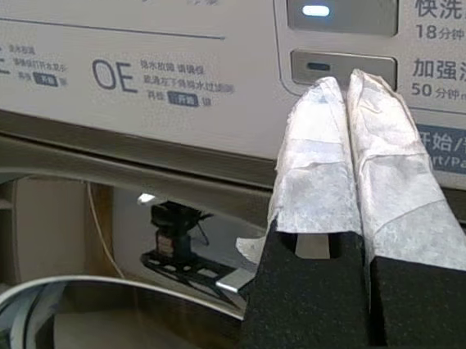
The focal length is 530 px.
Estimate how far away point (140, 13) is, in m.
0.163
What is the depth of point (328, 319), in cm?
7.3
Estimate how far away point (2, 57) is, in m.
0.198
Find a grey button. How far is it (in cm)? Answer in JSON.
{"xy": [341, 65], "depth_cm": 14.6}
